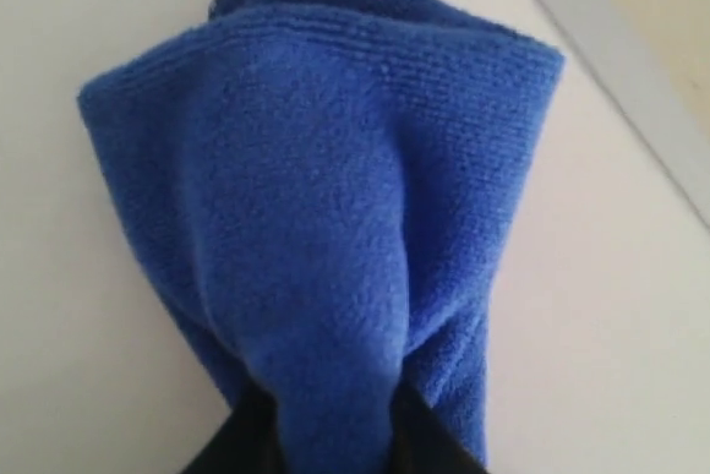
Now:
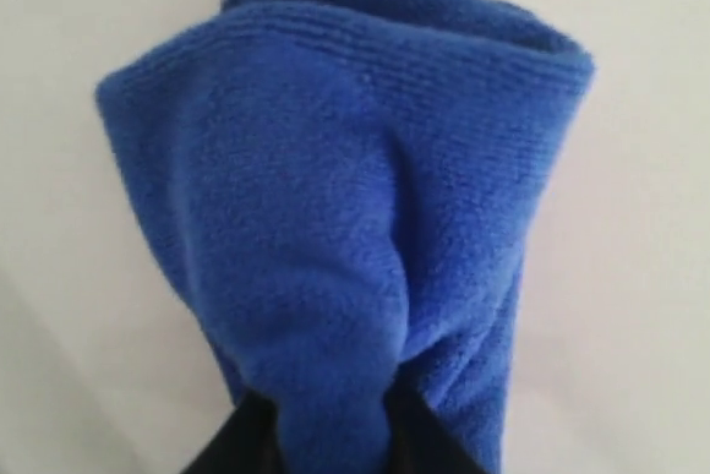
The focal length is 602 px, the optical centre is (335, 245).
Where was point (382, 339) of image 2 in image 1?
moved
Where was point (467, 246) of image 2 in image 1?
moved
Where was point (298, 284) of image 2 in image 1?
moved
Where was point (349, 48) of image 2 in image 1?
moved
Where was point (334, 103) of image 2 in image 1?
moved
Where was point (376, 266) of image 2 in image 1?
moved
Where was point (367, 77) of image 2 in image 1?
moved
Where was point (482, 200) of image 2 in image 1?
moved
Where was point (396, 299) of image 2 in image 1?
moved
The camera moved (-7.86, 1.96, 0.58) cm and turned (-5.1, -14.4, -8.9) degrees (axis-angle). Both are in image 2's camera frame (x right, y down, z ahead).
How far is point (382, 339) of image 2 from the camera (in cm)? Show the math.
Match in image 1: it moved, so can't triangulate
Estimated depth: about 8.9 cm
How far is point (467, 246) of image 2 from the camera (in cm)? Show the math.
Match in image 1: it moved, so can't triangulate
Estimated depth: about 9.8 cm
